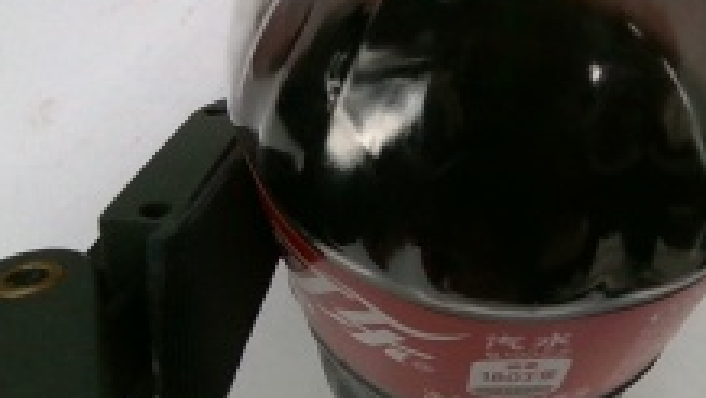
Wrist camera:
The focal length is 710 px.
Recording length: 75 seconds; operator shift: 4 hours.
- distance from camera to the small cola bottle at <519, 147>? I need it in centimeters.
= 6
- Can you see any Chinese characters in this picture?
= Yes, there are Chinese characters printed on the label.
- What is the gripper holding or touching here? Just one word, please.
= Bottle
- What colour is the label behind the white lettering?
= The label is red.
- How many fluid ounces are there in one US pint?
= There are 16 US fluid ounces in one US pint.
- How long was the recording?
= The recording was 75 seconds long.
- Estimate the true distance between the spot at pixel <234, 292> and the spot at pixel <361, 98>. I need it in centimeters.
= 3
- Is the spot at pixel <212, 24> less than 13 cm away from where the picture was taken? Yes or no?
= No
